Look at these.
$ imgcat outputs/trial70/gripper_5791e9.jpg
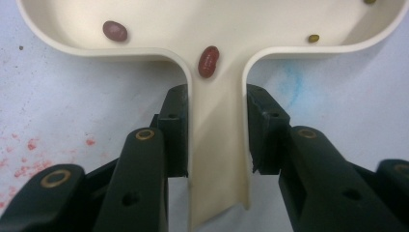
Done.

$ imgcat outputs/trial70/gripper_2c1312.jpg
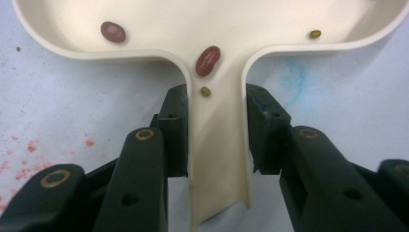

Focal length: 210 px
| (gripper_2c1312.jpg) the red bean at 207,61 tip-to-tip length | 0.6 inches. |
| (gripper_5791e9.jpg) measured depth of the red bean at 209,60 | 3.8 inches. |
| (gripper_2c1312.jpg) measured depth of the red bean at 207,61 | 3.8 inches. |
